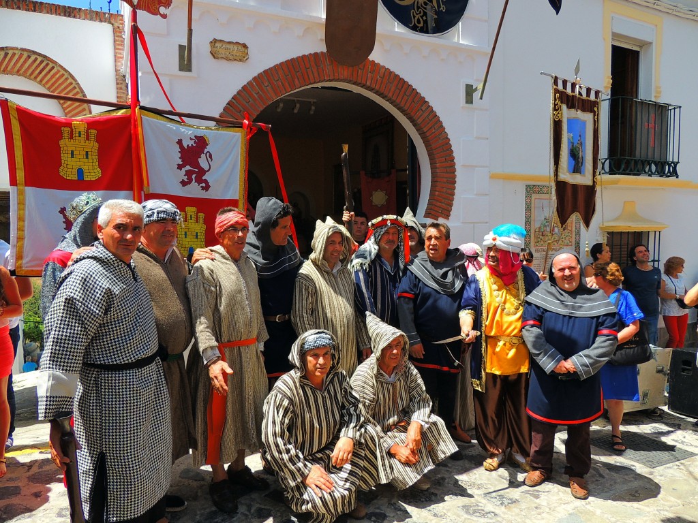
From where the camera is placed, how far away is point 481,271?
360cm

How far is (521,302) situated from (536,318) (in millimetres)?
235

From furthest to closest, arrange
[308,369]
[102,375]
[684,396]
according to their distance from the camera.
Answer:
[684,396] > [308,369] > [102,375]

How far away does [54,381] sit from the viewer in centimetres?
209

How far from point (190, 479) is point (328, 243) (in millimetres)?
1723

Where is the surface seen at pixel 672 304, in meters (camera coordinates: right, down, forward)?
(4.30, 0.57, 7.07)

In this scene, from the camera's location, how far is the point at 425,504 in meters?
3.12

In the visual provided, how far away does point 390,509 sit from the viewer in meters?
3.05

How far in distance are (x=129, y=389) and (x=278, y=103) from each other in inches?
264

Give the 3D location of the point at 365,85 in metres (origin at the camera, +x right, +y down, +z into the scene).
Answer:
(0.17, -1.87, 5.64)

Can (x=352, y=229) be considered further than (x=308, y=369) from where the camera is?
Yes

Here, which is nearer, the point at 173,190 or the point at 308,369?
the point at 308,369

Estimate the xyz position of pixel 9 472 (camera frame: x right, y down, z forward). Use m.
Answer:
(-2.22, 1.38, 3.47)

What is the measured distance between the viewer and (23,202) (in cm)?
361

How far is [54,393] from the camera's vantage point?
6.86ft

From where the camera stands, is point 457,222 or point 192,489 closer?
point 192,489

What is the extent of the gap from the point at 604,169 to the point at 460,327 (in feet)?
17.8

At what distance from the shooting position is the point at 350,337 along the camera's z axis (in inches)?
135

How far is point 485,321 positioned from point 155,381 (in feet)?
6.82

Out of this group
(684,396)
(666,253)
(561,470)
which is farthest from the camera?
(666,253)

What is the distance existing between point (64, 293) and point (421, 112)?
4635mm

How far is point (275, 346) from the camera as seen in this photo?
3340 mm

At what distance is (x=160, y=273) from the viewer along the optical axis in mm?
2711
